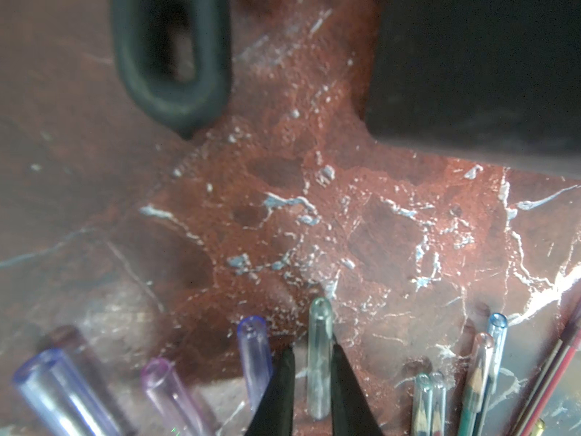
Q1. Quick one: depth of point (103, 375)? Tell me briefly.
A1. About 8.1 centimetres from the camera.

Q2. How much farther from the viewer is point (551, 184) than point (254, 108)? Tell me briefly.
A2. Something like 4.2 centimetres.

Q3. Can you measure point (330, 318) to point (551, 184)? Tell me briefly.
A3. Looks like 13.0 centimetres.

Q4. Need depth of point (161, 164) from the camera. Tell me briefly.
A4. Close to 6.9 centimetres.

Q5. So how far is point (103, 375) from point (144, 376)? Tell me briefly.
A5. Around 1.2 centimetres.

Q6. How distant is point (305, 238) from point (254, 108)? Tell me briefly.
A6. Around 4.2 centimetres, point to point.

